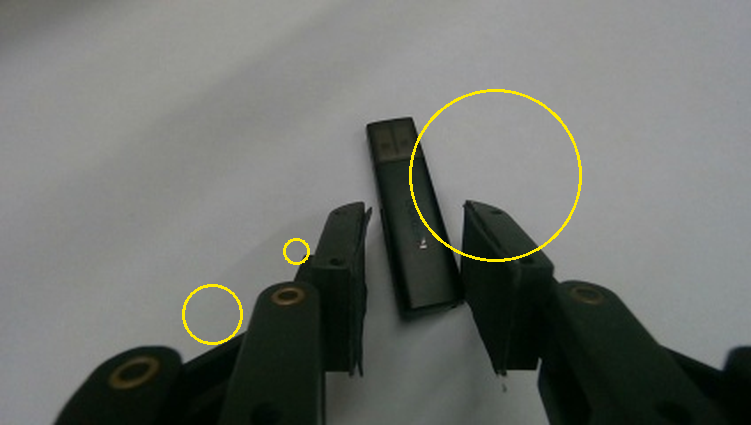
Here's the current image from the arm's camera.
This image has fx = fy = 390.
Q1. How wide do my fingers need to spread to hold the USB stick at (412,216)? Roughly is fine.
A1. 17mm

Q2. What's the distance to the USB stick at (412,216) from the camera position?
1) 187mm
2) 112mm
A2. 2

